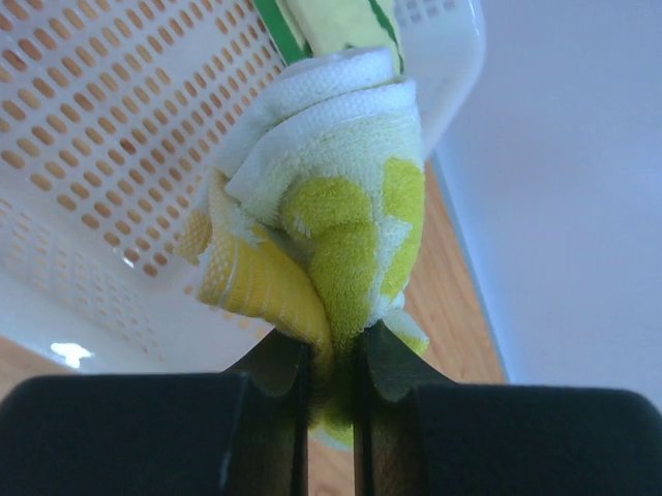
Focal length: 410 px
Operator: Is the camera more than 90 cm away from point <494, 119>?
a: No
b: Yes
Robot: a: No
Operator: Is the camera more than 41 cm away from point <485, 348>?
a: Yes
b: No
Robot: a: Yes
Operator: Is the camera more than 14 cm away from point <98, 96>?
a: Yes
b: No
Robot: a: Yes
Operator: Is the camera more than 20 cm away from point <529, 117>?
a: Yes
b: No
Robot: a: Yes
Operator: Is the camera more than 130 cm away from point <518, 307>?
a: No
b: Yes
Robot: a: No
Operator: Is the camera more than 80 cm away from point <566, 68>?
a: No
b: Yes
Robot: a: No
